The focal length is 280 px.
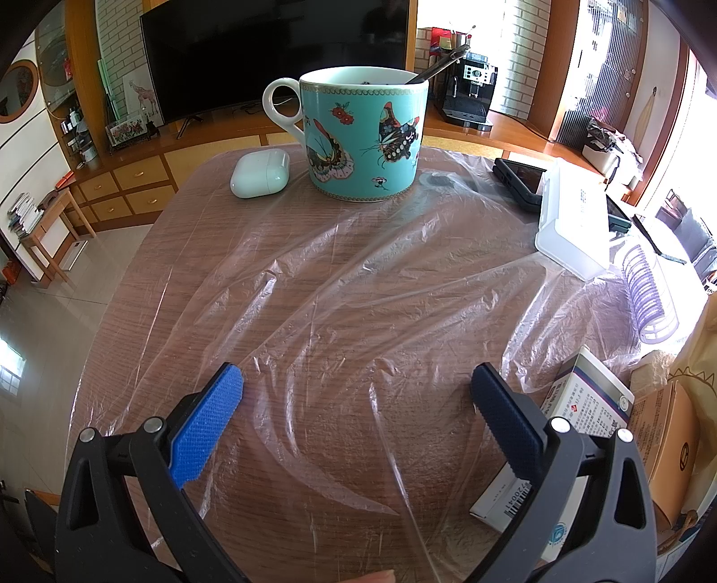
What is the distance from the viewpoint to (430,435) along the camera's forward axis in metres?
0.096

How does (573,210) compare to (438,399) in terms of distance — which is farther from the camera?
(573,210)

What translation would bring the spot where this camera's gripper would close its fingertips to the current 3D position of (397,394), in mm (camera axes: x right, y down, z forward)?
(17, 7, -24)

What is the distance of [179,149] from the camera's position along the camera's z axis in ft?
3.059

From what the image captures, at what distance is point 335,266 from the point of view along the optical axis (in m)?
0.145

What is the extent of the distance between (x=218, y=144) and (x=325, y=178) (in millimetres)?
1101

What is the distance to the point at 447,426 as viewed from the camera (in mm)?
98

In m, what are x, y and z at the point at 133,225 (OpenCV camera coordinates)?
(-1.384, -0.418, 1.266)

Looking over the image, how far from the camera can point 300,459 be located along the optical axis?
0.091m

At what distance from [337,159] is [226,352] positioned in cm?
12.7

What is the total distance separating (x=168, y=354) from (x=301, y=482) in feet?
0.293

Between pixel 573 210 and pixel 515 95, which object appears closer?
pixel 573 210

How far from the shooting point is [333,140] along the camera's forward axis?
0.479 feet

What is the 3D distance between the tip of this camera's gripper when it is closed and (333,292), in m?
0.037

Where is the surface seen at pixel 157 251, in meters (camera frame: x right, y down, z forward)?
(-0.139, -0.029, 0.156)

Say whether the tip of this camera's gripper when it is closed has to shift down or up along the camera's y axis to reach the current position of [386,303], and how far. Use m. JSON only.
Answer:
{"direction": "up", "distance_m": 0.030}

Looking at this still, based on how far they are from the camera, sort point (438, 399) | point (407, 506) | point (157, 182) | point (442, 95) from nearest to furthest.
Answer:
point (407, 506)
point (438, 399)
point (442, 95)
point (157, 182)

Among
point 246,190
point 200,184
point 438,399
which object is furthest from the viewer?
point 200,184

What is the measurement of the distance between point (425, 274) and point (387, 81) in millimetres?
151

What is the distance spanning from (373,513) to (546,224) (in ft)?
0.594

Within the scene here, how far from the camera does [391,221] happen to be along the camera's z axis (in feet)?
0.540

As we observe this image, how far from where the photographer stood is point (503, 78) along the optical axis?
1.028 meters

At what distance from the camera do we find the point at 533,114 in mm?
1101

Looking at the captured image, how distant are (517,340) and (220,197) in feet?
0.721

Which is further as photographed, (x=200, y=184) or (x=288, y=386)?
(x=200, y=184)

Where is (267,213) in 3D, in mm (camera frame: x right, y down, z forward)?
(-58, -52, 171)

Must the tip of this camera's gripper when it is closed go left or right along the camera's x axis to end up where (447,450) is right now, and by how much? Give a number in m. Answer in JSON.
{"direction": "right", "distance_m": 0.037}
